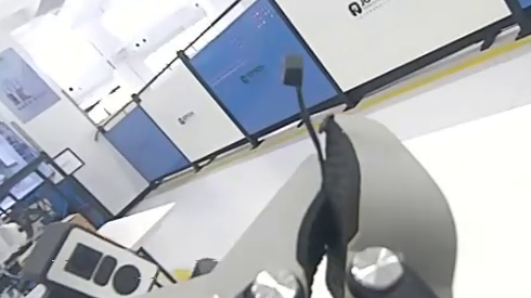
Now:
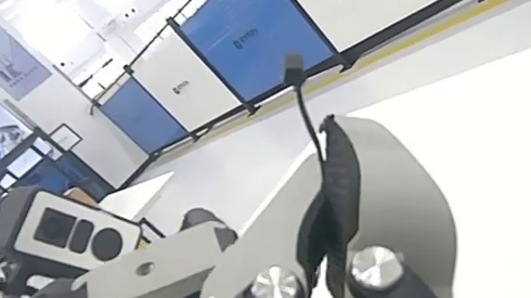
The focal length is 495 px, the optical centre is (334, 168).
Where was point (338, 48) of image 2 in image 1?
[343, 88]
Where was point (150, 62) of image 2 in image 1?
[157, 92]
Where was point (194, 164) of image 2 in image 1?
[195, 194]
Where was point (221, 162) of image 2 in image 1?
[223, 192]
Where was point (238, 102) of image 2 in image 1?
[242, 135]
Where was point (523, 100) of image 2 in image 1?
[510, 157]
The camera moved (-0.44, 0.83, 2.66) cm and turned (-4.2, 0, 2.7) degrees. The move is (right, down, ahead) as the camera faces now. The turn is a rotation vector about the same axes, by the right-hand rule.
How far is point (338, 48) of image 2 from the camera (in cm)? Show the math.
Same point in image 1: (343, 88)
Lens distortion: small
With the camera's turn undone = (343, 88) rotated by (4.2, 0, -2.7) degrees = (338, 50)
Disparity in y = 50 - 48 = 2 px, too small to triangulate
Depth by eye ≈ 303.8 cm
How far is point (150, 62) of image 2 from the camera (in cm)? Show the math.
Same point in image 1: (157, 92)
Lens distortion: small
With the camera's turn undone = (157, 92) rotated by (4.2, 0, -2.7) degrees = (150, 63)
Disparity in y = 63 - 62 = 1 px, too small to triangulate
Depth by eye ≈ 372.1 cm
